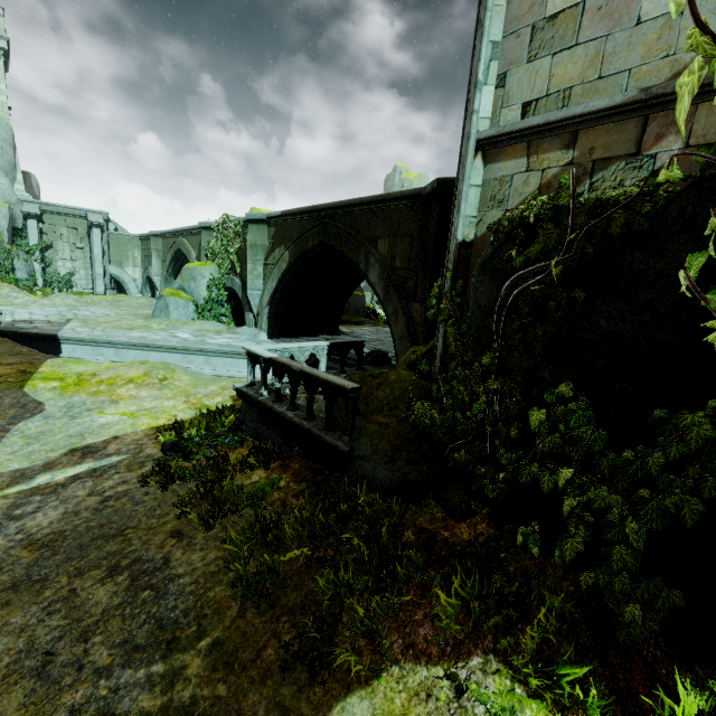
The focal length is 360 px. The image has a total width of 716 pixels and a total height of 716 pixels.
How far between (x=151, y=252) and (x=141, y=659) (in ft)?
95.2

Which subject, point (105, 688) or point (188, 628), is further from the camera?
point (188, 628)

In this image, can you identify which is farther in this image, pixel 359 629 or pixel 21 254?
pixel 21 254

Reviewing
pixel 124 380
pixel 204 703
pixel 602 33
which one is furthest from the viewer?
pixel 124 380

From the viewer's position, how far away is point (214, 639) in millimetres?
3510

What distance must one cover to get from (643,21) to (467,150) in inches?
83.0

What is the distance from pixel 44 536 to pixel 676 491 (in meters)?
7.45

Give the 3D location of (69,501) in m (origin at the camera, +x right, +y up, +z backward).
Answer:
(-4.66, -2.33, -5.80)

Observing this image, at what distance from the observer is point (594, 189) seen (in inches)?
170

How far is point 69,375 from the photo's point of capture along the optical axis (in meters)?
11.1

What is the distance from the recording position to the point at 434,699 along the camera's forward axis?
295 centimetres

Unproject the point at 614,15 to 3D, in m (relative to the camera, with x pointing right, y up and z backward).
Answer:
(2.91, 3.88, -4.05)

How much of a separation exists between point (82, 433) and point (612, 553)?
9781 millimetres

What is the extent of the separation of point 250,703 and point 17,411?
389 inches

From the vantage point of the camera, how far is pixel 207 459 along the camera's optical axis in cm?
678

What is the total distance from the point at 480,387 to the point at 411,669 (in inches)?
122

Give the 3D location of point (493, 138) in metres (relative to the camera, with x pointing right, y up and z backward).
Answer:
(1.92, 3.11, -5.06)

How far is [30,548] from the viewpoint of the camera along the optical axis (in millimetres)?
4801

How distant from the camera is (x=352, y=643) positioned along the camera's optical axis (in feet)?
11.1

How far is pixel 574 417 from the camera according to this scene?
3.41 metres

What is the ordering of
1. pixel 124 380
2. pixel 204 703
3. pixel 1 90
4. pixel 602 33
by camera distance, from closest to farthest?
pixel 204 703 < pixel 602 33 < pixel 124 380 < pixel 1 90

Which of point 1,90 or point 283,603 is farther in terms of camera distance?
point 1,90

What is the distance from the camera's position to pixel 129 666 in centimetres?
331
